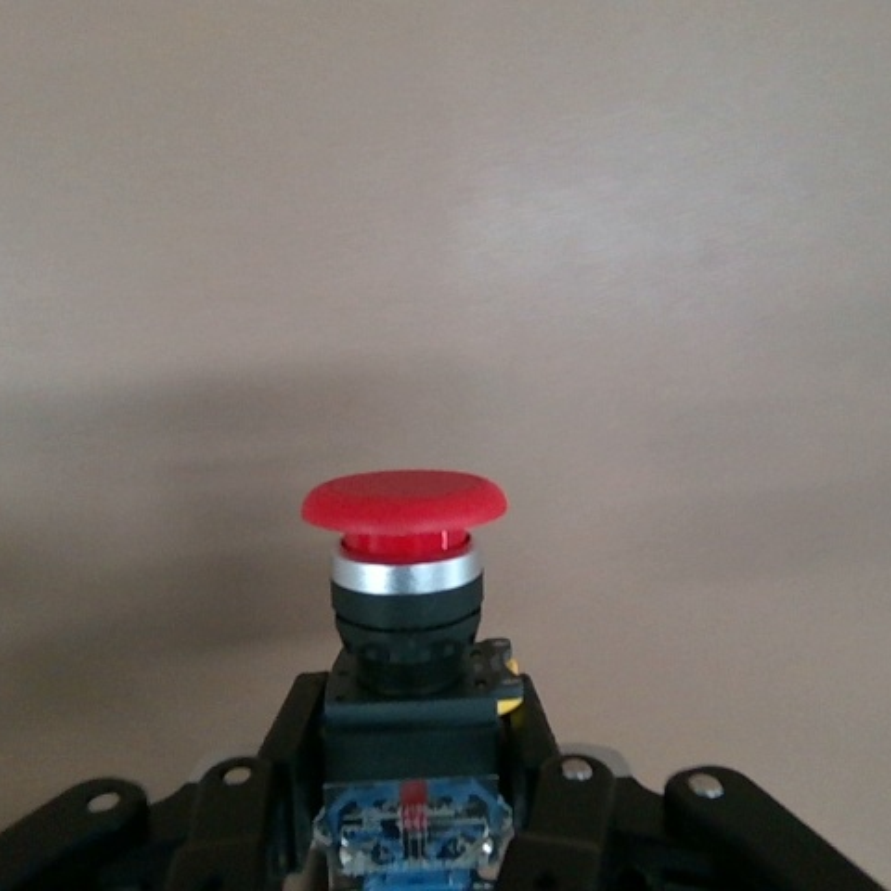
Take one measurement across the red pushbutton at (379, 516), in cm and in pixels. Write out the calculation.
Real size ≈ 3.5 cm
Edge pixels: (303, 516), (498, 516)
Apparent size = 498 - 303 = 195 px
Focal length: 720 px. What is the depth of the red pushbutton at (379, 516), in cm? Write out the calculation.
Depth = focal length * real size / apparent size = 720 * 3.5 / 195 = 12.9 cm
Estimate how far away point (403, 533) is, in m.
0.12
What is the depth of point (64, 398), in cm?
29.4
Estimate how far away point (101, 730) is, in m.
0.32
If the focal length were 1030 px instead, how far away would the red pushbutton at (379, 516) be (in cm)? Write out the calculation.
Depth = focal length * real size / apparent size = 1030 * 3.5 / 195 = 18.5 cm
